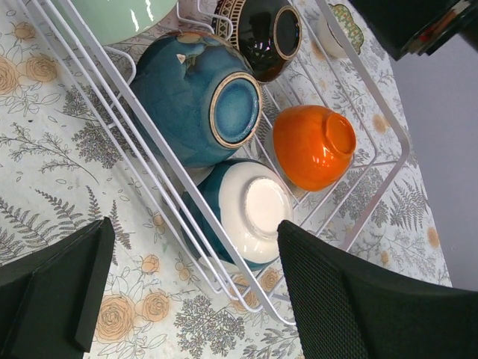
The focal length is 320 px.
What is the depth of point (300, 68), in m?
0.514
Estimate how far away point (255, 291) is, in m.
0.233
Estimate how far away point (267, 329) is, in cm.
36.3
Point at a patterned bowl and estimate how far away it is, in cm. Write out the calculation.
Location: (195, 87)
Endpoints: (162, 37), (237, 148)
Span in pixels = sqrt((237 - 162)^2 + (148 - 37)^2) = 134 px
Real span ≈ 10.8 cm
Depth = focal length * real span / span in pixels = 320 * 10.8 / 134 = 25.8 cm
